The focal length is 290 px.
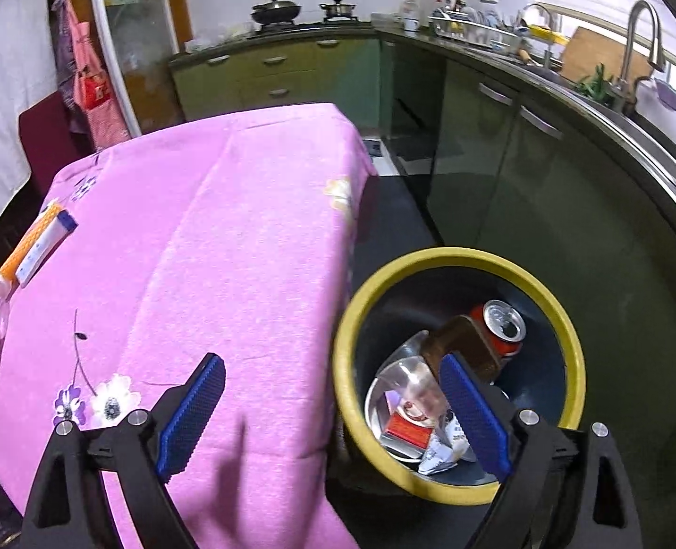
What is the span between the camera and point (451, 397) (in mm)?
100

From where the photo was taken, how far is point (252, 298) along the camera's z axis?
7.58 inches

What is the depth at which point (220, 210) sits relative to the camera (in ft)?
0.835

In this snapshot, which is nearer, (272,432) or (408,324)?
(272,432)

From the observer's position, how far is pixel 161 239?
0.237 meters

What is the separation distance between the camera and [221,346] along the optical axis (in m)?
0.169

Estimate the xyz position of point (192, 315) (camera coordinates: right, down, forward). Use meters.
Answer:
(-0.101, 0.028, 0.185)

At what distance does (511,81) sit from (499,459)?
728 millimetres

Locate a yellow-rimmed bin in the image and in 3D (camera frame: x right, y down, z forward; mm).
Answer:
(346, 328), at (6, 41, 223)

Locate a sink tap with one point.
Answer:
(628,52)

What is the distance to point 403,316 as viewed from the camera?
0.311 m

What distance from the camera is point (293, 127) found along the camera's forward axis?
0.341m

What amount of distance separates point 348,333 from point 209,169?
24.9cm

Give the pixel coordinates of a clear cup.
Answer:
(414, 384)

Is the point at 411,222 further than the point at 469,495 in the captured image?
Yes

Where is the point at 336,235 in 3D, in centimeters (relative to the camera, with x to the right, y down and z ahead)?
(-0.1, -3.1, 23.0)

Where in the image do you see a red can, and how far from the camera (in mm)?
(502,325), 252 mm

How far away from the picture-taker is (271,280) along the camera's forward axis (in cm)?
20.1

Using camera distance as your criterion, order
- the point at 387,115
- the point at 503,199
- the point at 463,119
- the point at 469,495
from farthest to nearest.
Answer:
the point at 387,115 → the point at 463,119 → the point at 503,199 → the point at 469,495

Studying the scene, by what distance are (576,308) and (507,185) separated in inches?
13.61

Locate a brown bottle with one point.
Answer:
(464, 347)

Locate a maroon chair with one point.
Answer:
[44, 139]

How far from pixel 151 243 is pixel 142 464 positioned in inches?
9.38
